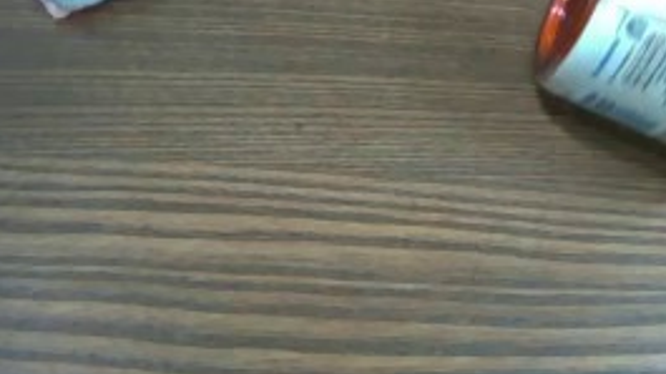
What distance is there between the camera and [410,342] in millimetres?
242

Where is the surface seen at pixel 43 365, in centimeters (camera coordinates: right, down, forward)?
(-7.4, 4.5, 22.2)

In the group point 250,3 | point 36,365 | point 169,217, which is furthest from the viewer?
point 250,3

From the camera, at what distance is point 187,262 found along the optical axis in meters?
0.239

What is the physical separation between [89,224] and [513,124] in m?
0.141

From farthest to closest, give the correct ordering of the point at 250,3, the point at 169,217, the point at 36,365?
the point at 250,3, the point at 169,217, the point at 36,365

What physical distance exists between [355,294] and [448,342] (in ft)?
0.100

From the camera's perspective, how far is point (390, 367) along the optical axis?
23.8 cm

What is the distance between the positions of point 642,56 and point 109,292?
170 millimetres

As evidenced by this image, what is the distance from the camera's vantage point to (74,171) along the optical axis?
0.244 metres

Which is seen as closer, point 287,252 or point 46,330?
point 46,330

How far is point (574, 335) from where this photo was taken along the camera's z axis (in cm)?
25.2

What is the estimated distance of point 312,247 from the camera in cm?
24.9

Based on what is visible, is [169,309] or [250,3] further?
[250,3]

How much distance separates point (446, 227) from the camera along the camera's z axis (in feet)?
0.850

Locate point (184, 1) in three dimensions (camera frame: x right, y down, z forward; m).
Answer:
(-0.050, -0.063, 0.275)

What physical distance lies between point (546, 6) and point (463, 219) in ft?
0.326

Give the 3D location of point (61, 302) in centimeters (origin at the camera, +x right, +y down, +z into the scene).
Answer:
(-7.2, 3.0, 22.9)

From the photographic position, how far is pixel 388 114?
27.1 centimetres

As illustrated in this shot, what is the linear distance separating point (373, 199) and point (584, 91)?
76 millimetres

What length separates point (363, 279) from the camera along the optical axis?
247 millimetres

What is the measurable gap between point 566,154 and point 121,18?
157 mm
